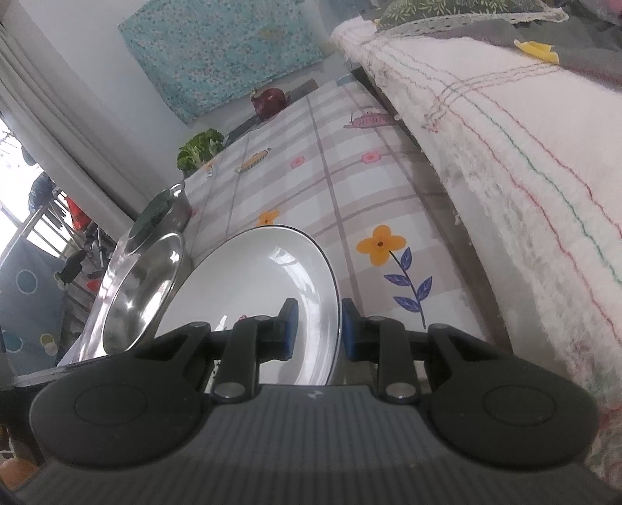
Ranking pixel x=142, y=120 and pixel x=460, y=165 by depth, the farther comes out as pixel x=142, y=120.
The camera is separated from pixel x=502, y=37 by 21 centimetres.
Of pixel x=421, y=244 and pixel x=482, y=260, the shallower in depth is pixel x=482, y=260.
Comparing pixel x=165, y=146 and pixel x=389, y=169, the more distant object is pixel x=165, y=146.
